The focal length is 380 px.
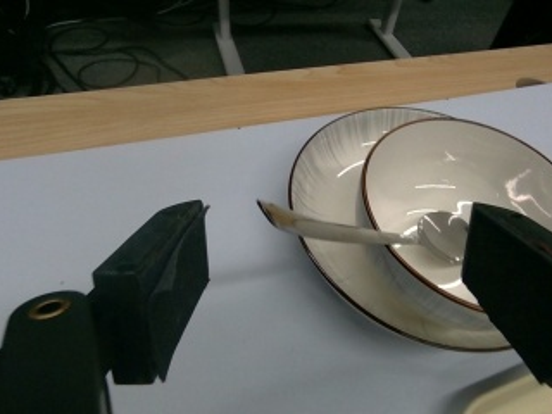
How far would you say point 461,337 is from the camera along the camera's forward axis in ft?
0.581

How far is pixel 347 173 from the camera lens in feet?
0.872

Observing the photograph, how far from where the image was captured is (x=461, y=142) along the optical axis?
0.207 meters

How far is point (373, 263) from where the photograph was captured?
0.593 ft

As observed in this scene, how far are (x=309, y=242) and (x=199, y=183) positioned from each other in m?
0.097

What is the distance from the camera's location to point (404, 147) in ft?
0.662

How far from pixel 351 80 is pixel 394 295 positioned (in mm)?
268

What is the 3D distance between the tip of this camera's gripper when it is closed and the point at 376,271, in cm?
8.1

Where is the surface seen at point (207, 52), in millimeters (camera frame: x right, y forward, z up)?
(-276, 1546, 630)

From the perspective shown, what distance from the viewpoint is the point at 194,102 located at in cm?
34.5

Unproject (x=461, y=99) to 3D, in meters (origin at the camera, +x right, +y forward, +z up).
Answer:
(0.175, 0.342, 0.102)

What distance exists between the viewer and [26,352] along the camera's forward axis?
2.16 inches

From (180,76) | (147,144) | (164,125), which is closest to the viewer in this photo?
(147,144)

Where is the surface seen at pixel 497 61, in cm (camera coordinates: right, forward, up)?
(26.5, 42.9, 17.5)

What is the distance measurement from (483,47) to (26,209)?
2.082 meters

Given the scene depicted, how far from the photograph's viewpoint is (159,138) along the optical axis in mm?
315

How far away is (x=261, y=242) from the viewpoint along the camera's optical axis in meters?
0.238

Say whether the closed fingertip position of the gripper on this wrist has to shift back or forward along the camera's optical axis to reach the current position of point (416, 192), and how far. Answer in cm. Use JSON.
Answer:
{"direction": "forward", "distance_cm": 9.5}

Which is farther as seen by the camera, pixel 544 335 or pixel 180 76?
pixel 180 76

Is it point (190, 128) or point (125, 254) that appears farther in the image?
point (190, 128)

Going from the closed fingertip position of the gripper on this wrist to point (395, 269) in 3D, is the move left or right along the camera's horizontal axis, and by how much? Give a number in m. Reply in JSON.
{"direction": "right", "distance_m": 0.035}

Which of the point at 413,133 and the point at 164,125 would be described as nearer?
the point at 413,133

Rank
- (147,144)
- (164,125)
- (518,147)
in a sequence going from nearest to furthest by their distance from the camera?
(518,147) → (147,144) → (164,125)

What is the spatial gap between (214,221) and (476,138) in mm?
166

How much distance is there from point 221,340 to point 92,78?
4.770 ft

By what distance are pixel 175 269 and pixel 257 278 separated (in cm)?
14.6

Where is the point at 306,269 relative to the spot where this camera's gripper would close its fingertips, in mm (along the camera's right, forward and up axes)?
(2, 115, -31)
